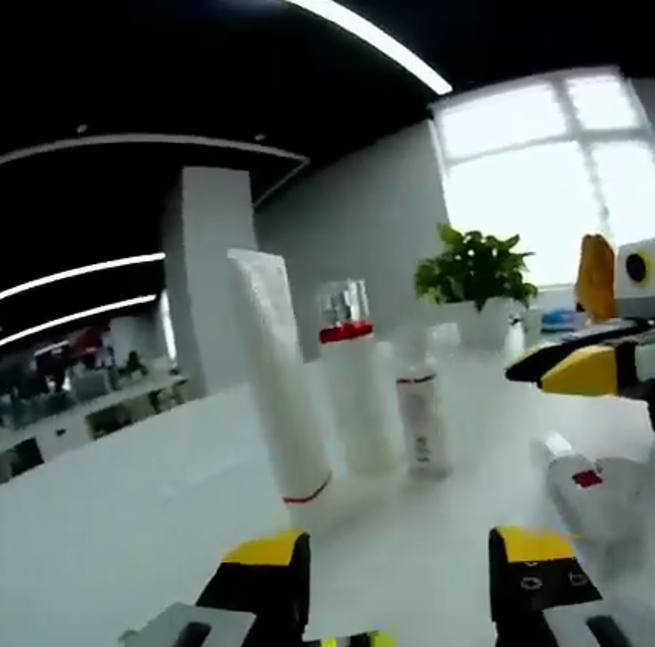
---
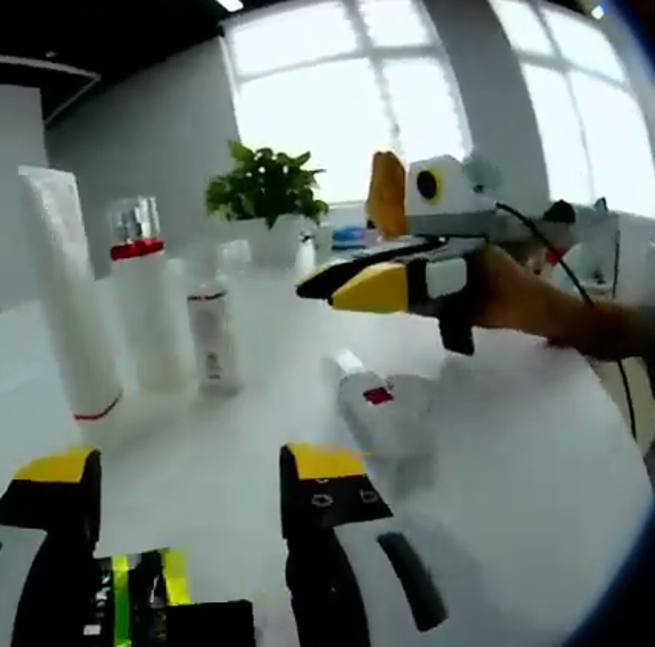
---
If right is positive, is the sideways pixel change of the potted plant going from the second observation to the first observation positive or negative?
positive
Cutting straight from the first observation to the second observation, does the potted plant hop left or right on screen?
left
